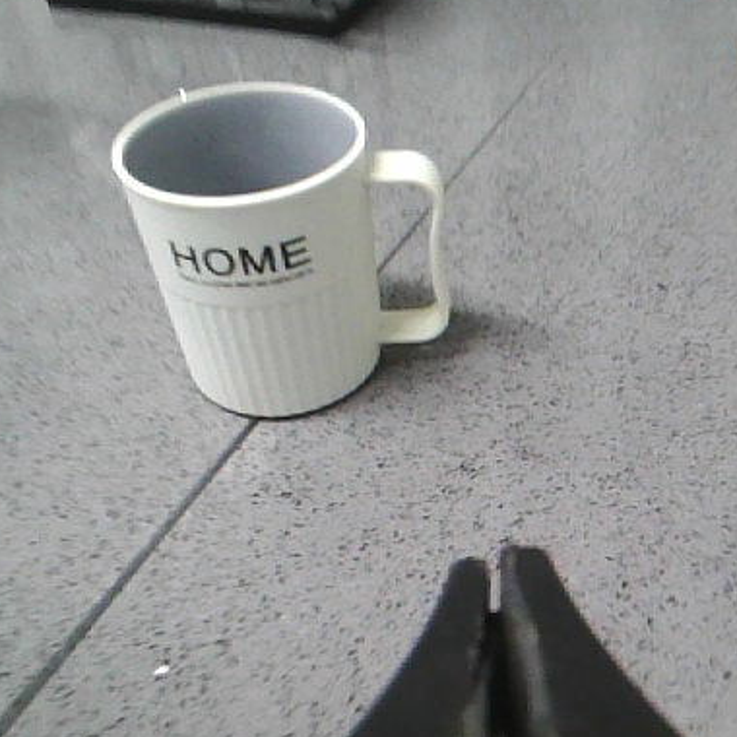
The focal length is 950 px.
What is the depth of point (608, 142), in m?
0.509
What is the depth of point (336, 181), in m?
0.296
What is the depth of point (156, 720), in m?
0.261
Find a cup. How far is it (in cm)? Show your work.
Position in the image: (249, 177)
Edges: (243, 82), (357, 387)
Span in pixels = √((357 - 243)² + (387 - 82)²) = 326 px
Physical span ≈ 11.6 cm
Depth = focal length · physical span / span in pixels = 950 · 11.6 / 326 = 33.8 cm
